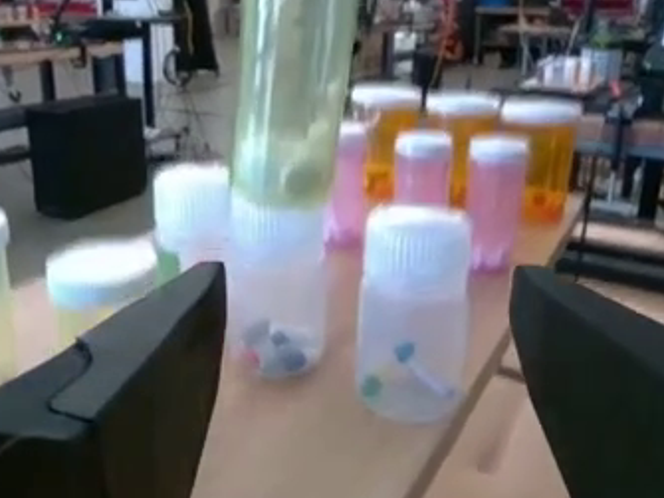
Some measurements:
Going 0.7 inches along the direction the fingers point: short of the yellow-green bottle at <294, 62> still? -> yes
Does the direction the gripper faces take it within 2 inches of the yellow-green bottle at <294, 62>? -> yes
